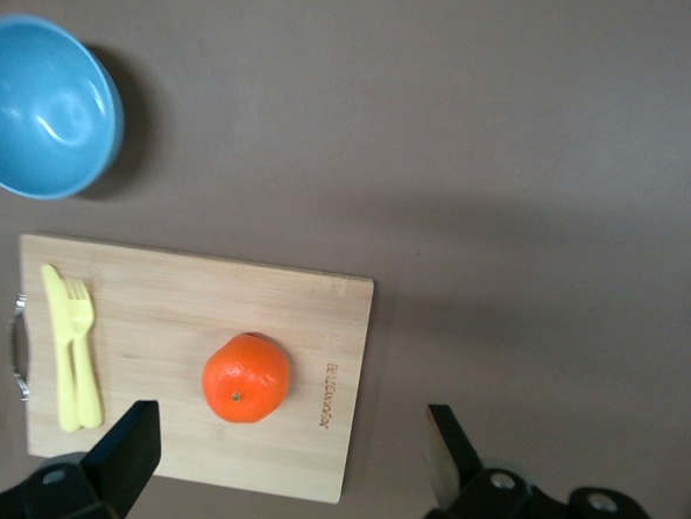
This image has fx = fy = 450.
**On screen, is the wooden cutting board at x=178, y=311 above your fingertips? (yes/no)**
Yes.

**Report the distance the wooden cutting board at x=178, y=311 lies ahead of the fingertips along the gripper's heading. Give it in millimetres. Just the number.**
259

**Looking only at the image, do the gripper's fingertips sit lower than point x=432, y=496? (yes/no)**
No.

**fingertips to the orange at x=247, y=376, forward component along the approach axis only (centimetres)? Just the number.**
20.6

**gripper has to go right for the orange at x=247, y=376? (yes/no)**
No.

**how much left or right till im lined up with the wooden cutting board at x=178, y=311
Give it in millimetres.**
left 124

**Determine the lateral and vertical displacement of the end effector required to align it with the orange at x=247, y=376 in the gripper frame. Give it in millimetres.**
left 52, down 54

